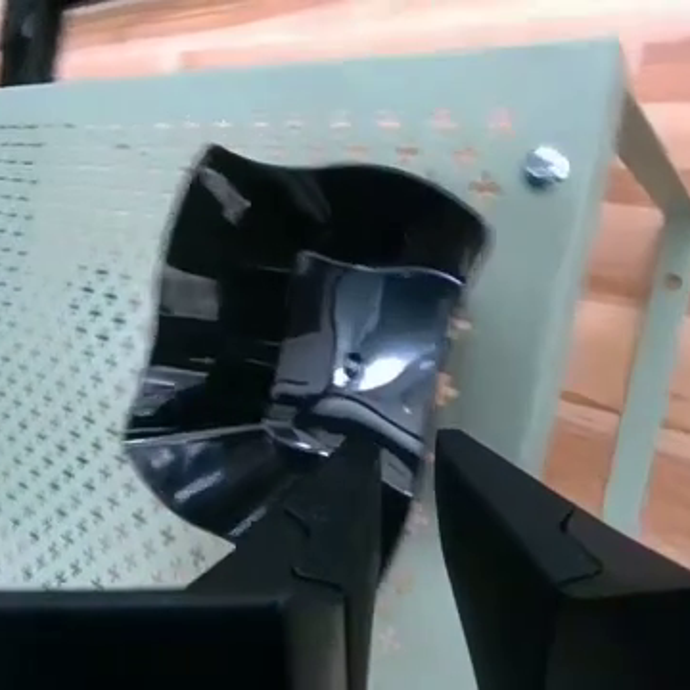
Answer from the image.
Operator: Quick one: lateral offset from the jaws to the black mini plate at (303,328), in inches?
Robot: 0.9 inches left.
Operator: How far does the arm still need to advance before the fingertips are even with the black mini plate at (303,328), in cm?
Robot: Approximately 3.6 centimetres.
